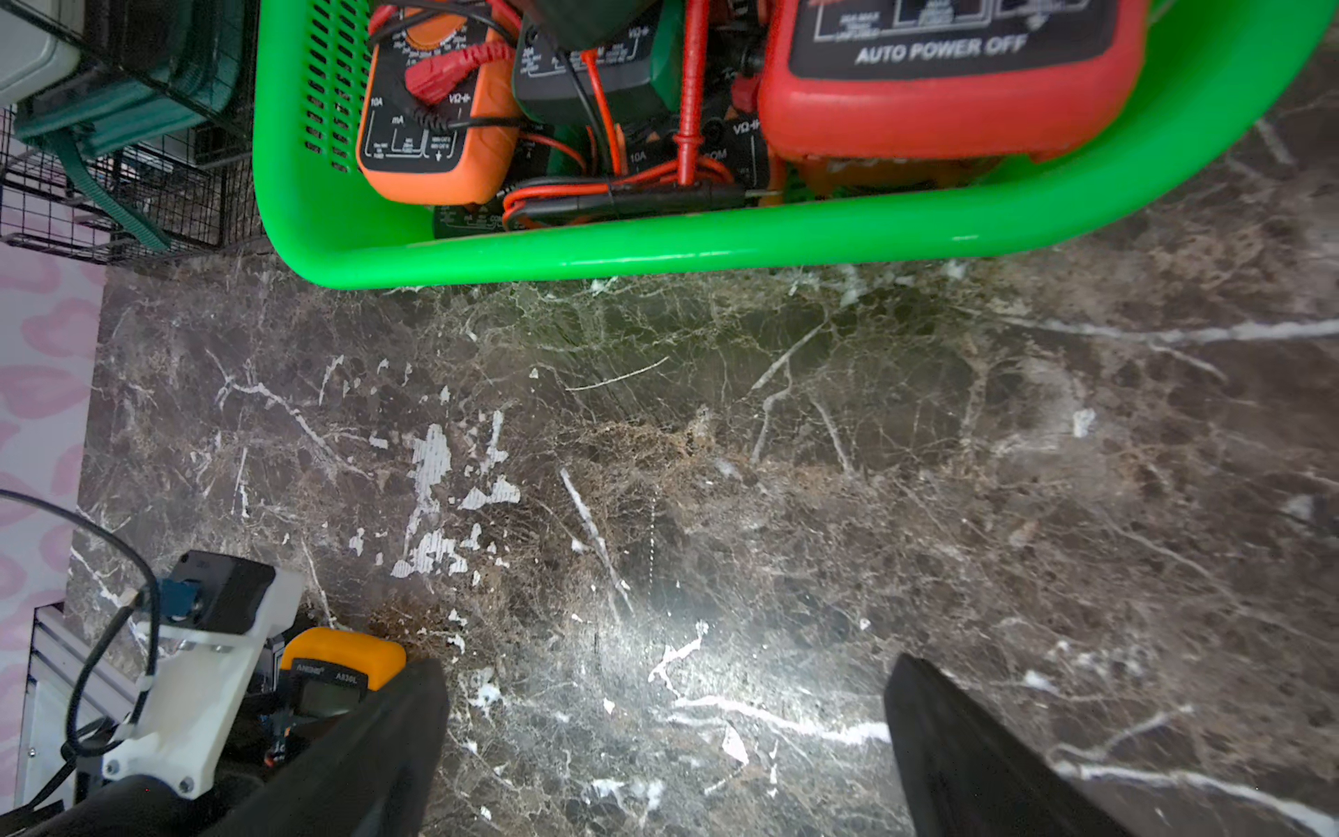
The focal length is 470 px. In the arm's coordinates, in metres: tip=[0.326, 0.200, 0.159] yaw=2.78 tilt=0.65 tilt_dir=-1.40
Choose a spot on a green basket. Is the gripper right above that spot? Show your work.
Green basket: pixel (651, 251)
Spot straight below the gripper: (774, 556)
Gap right in the picture ~ -0.023 m
Gap up in the picture ~ 0.106 m
Picture right, in the arm's axes = (cos(yaw), sin(yaw)) = (cos(2.78), sin(2.78)) = (-0.935, 0.354)
Picture up, in the arm's axes = (-sin(yaw), cos(yaw)) = (-0.354, -0.935)
Move = gap right * picture right + gap up * picture up = -0.023 * (-0.935, 0.354) + 0.106 * (-0.354, -0.935) = (-0.016, -0.107) m
Target = tip + move = (0.326, 0.200) + (-0.016, -0.107) = (0.310, 0.093) m
Distance to move = sqrt((-0.016)**2 + (-0.107)**2) = 0.108 m
Lined up (within 0.02 m)? 0.108 >= 0.02, so no
